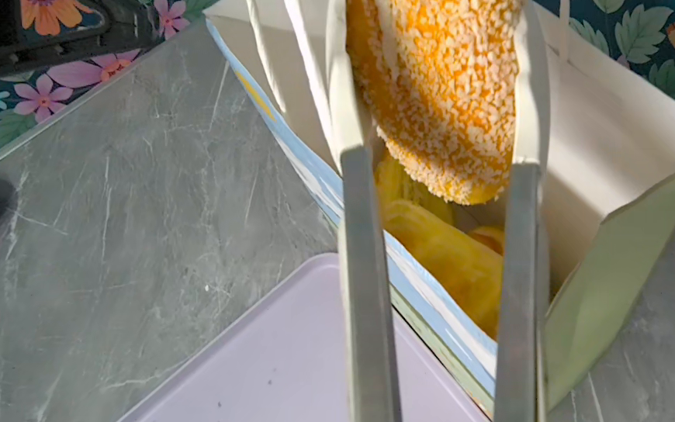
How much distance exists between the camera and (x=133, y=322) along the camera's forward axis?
1.752 ft

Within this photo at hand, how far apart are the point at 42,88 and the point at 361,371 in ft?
2.53

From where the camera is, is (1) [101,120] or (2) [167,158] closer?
(2) [167,158]

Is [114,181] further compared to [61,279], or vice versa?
[114,181]

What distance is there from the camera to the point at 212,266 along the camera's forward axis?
538 mm

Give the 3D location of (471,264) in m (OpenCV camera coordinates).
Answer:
(0.084, 0.031, 0.309)

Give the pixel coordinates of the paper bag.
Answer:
(633,153)

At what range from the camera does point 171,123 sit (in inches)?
25.39

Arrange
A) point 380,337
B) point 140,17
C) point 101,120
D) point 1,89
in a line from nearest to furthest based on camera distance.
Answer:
1. point 380,337
2. point 140,17
3. point 101,120
4. point 1,89

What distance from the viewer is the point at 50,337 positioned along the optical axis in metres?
0.55

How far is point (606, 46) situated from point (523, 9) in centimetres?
43.0

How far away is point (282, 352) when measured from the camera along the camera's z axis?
469 millimetres

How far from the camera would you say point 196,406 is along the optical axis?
1.540 feet

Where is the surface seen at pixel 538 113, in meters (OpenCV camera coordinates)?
(0.052, -0.023, 0.130)

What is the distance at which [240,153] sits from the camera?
597 mm

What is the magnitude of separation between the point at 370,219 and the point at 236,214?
463 millimetres

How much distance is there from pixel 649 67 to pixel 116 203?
54.8cm

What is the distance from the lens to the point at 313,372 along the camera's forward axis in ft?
1.48
